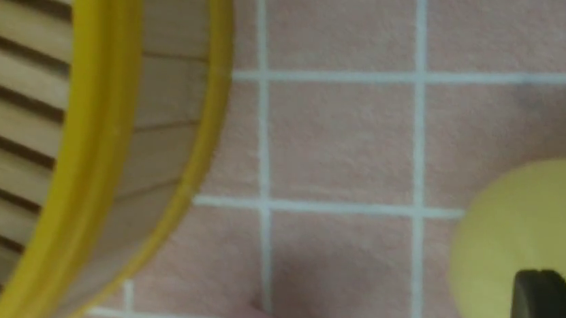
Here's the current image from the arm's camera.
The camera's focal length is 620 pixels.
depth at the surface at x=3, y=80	19.2 cm
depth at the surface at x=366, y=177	18.9 cm
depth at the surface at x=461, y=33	17.5 cm
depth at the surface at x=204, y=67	18.1 cm
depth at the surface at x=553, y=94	16.9 cm
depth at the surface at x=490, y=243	14.8 cm
